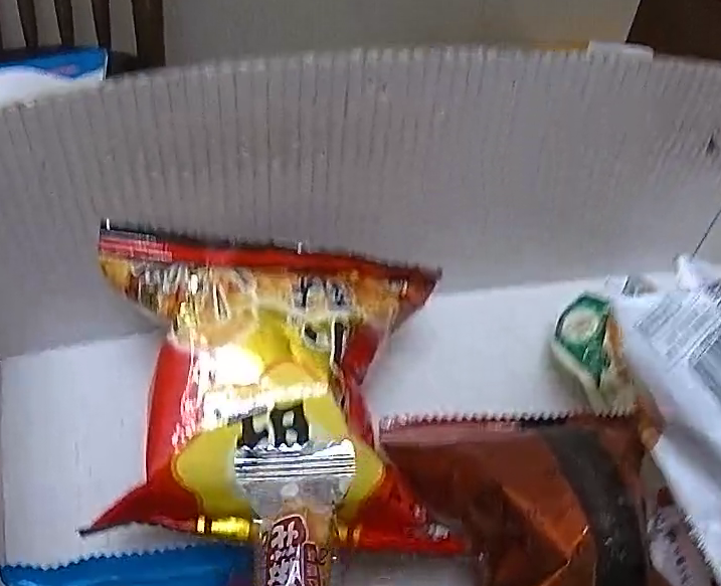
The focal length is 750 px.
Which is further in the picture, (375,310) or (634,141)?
(634,141)

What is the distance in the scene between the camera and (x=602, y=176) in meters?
0.25

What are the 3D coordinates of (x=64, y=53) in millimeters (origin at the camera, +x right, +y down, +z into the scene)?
(-360, -313, 864)

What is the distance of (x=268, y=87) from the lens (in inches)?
7.60

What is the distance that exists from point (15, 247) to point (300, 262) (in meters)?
0.09

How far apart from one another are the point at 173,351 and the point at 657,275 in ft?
0.68

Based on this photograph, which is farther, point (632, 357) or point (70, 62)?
point (70, 62)

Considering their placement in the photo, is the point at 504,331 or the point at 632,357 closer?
the point at 632,357

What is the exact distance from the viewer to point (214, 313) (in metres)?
0.19

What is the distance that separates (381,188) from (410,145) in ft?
0.06

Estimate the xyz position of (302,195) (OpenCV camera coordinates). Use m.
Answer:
(-0.017, -0.029, 0.224)

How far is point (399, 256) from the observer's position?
10.08 inches

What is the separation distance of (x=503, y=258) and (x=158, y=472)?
5.87 inches

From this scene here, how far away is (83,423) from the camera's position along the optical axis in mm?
235

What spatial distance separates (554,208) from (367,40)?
37.30 inches

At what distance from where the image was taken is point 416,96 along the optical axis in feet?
0.68

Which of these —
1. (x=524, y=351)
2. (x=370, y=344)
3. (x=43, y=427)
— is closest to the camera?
(x=370, y=344)

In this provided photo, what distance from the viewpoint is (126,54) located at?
2.939 ft

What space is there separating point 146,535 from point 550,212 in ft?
0.56

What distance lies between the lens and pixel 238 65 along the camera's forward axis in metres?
0.19

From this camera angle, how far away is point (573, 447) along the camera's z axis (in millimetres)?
191

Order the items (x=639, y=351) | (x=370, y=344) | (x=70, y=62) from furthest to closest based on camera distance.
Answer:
1. (x=70, y=62)
2. (x=370, y=344)
3. (x=639, y=351)

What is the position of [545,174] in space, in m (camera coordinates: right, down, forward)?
(0.060, -0.040, 0.240)
